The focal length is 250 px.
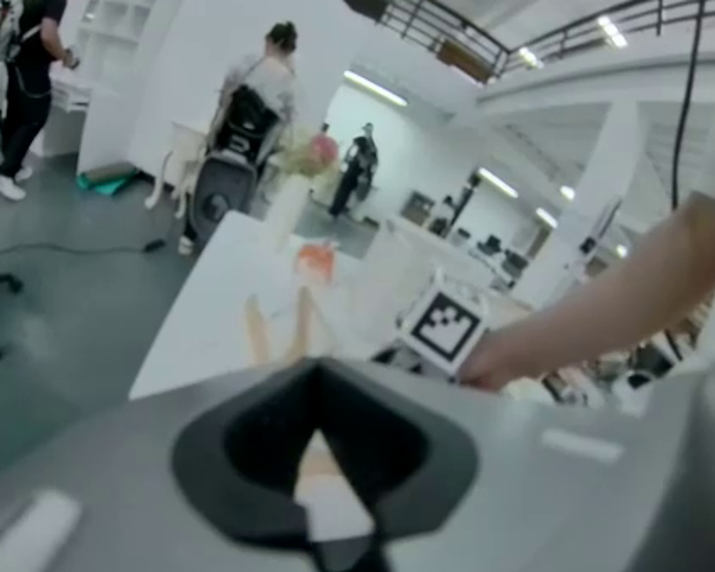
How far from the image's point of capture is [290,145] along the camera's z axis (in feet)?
1.652

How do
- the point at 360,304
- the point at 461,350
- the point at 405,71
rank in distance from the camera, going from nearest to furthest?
the point at 461,350 → the point at 360,304 → the point at 405,71

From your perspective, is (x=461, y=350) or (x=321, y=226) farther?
(x=321, y=226)

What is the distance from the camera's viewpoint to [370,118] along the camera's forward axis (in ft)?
12.125

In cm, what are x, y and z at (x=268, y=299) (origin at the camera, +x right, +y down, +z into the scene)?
(-16.7, 2.9, 46.9)

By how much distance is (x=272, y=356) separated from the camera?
1.230 feet

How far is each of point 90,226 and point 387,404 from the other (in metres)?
1.995

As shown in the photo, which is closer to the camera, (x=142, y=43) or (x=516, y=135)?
(x=142, y=43)

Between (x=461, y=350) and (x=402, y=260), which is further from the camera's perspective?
(x=402, y=260)

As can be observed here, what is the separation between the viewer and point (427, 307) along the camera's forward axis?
24.4cm

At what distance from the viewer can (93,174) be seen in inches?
48.88

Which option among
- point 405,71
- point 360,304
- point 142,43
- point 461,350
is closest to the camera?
point 461,350

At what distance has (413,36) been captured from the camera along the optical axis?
2.599 m

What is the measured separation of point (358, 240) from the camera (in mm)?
3488

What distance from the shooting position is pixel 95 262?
0.965 meters

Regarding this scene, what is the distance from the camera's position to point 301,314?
19.19 inches

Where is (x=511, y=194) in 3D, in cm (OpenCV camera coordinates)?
(304.1, -162.8, 444.7)

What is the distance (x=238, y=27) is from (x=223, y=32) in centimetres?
14.0

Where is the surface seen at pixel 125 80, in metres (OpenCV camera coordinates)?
(-1.891, -1.640, 1.116)

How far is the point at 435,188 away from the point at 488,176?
1.059 m

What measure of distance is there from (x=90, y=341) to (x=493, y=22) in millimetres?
5679

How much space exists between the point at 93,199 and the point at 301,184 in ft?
6.439

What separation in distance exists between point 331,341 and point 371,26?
13.180ft
